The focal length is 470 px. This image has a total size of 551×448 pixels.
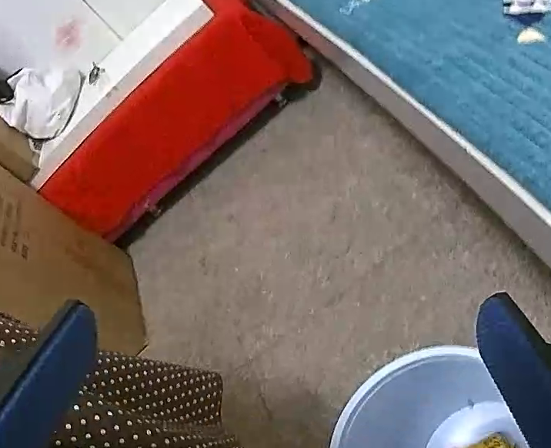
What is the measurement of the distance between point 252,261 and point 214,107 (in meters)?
0.42

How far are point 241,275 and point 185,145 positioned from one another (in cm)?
39.7

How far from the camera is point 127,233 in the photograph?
147.9cm

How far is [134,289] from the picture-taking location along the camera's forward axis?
1296 millimetres

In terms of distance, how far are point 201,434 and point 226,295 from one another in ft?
2.31

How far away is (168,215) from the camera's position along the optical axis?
1401 millimetres

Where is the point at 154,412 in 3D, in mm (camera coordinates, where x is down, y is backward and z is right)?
(186, -429, -118)

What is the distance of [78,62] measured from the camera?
1352 millimetres

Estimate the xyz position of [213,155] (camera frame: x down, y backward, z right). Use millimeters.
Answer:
(-203, -1409, -187)

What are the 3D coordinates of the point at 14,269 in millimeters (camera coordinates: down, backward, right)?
(114, -935, -575)

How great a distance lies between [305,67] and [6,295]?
95.4cm

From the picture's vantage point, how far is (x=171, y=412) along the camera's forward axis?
0.45 m

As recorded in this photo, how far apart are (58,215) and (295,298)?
2.241ft

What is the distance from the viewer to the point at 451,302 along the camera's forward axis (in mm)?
783

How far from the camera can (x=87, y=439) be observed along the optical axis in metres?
0.30

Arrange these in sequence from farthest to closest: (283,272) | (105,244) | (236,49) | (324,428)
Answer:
(105,244)
(236,49)
(283,272)
(324,428)

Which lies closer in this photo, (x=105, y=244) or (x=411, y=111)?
(x=411, y=111)

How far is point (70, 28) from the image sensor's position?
127.7 centimetres

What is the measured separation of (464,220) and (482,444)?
42.1cm

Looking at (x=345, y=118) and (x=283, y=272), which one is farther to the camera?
(x=345, y=118)

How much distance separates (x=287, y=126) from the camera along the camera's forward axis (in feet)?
4.21

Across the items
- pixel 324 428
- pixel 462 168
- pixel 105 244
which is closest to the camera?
pixel 462 168
